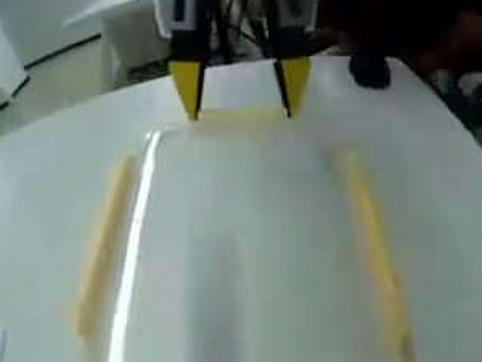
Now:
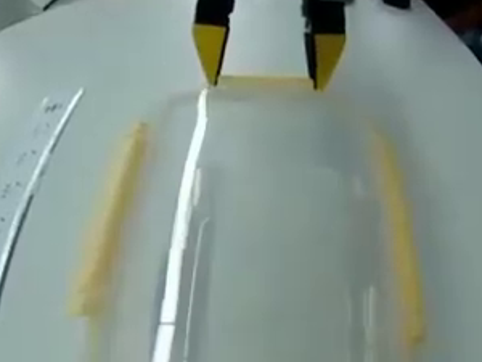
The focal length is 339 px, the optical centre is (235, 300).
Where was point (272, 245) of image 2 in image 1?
out of view
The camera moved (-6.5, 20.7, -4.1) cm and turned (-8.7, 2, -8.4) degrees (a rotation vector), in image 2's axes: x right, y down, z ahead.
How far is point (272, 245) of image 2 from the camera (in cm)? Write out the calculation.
In image 1: out of view, so can't triangulate
Depth by eye: about 23.6 cm
